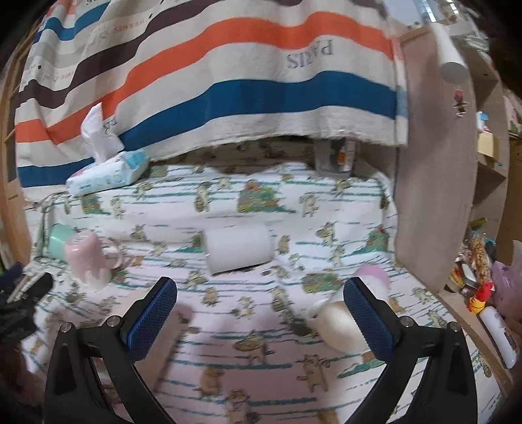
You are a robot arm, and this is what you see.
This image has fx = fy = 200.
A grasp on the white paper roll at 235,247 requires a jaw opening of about 7.2 centimetres.
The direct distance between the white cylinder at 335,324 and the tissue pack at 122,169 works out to 43.7 centimetres.
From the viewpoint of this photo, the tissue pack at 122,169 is 32.3 centimetres away.
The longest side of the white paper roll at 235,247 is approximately 11.2 centimetres.
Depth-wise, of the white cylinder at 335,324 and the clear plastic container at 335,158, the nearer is the white cylinder.
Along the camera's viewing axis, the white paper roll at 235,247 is 31.3 centimetres out.
